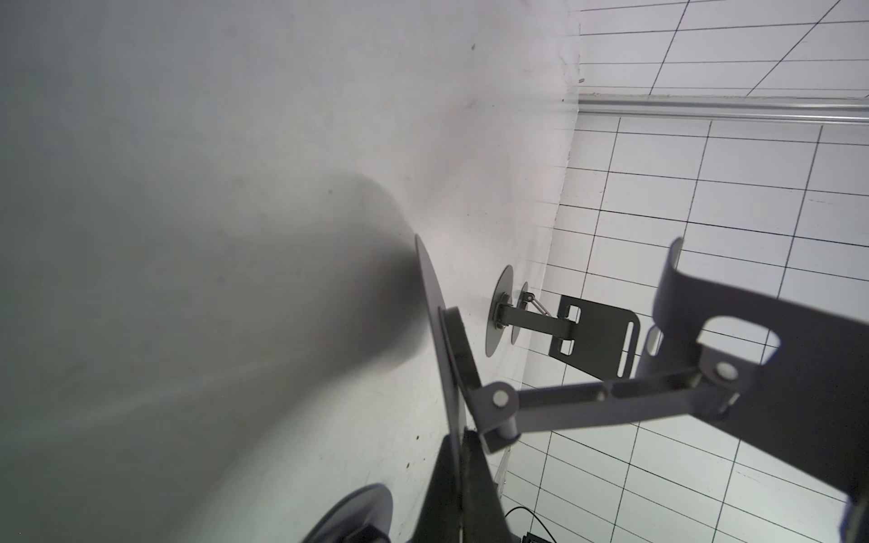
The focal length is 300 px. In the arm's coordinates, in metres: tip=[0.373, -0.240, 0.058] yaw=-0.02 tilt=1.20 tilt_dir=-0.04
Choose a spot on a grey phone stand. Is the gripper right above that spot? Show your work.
Grey phone stand: pixel (564, 404)
Spot straight below the gripper: (351, 406)
Error right in the image ≈ 0.014 m
Error up in the image ≈ 0.015 m
Image right, in the arm's axes = (cos(yaw), sin(yaw)) = (cos(-0.02), sin(-0.02)) = (1.000, -0.020)
Image up, in the arm's axes = (-sin(yaw), cos(yaw)) = (0.020, 1.000)
Move = error right · image right + error up · image up = 0.014 · (1.000, -0.020) + 0.015 · (0.020, 1.000) = (0.014, 0.015) m
Goal = tip + move = (0.373, -0.240) + (0.014, 0.015) = (0.387, -0.225) m
Length of the move = √(0.014² + 0.015²) = 0.021 m
Lined up (within 0.02 m)? 0.021 ≥ 0.02, so no
